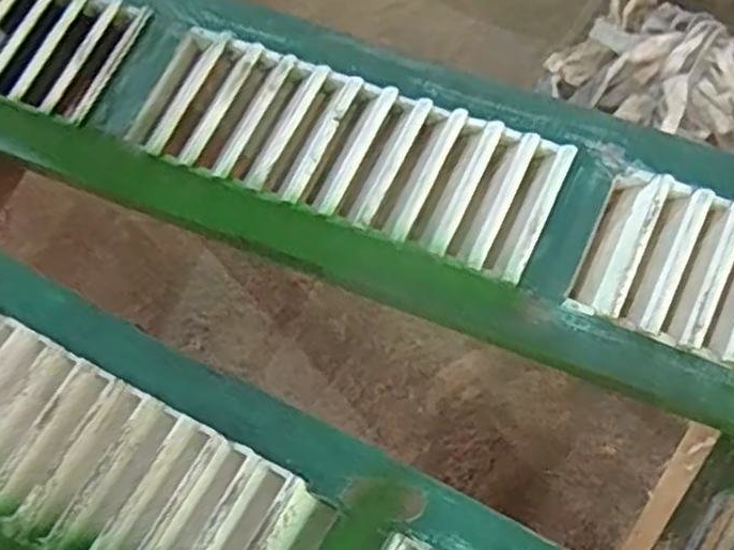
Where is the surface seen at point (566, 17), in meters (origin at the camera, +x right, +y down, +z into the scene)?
(0.456, -0.556, 1.751)

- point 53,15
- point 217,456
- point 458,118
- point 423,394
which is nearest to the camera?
point 217,456

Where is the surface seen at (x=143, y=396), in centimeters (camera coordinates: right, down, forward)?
(-21.2, 12.4, 74.8)

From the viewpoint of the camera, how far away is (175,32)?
0.978 m

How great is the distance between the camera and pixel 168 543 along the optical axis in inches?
26.50

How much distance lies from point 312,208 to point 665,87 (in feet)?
3.274

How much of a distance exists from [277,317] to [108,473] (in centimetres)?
92.5

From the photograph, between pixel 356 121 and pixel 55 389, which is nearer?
pixel 55 389

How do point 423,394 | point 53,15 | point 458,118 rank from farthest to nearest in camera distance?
point 423,394, point 53,15, point 458,118

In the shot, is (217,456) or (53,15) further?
(53,15)

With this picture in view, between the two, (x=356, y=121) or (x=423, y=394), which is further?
(x=423, y=394)

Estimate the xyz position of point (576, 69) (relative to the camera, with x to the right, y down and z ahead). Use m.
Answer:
(0.463, -0.429, 1.679)

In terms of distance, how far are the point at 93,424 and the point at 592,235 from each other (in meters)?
0.531

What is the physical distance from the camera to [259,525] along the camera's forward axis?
26.01 inches

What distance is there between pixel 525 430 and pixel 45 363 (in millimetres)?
889

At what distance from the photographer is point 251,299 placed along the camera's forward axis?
166.8 centimetres

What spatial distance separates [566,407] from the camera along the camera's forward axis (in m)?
1.450

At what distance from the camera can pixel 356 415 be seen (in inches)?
58.88

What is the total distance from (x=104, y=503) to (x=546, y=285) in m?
0.474

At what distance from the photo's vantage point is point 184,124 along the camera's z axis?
0.930 meters

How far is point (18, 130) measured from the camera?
968mm

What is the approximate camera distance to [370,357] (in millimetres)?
1545

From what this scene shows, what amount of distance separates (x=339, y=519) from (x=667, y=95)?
4.007 ft
